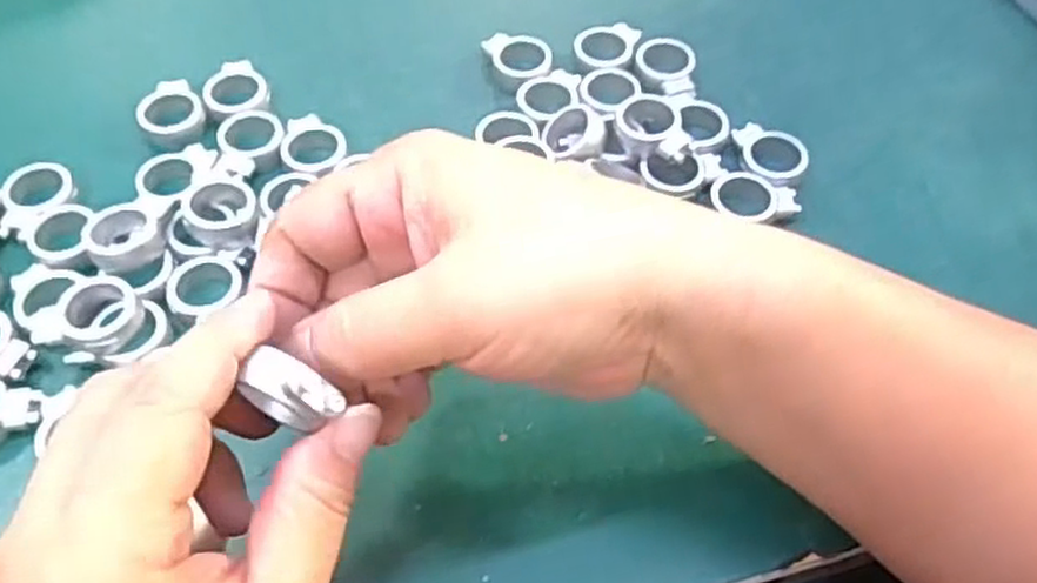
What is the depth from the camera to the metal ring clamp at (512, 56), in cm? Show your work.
Edge pixels: (481, 49), (552, 54)
Physical size across the line of sight: about 3.1 cm
Size in pixels = sqrt((552 - 481)^2 + (54 - 49)^2) = 71 px
Focal length: about 870 px
Depth = focal length * physical size / size in pixels = 870 * 3.1 / 71 = 38.0 cm
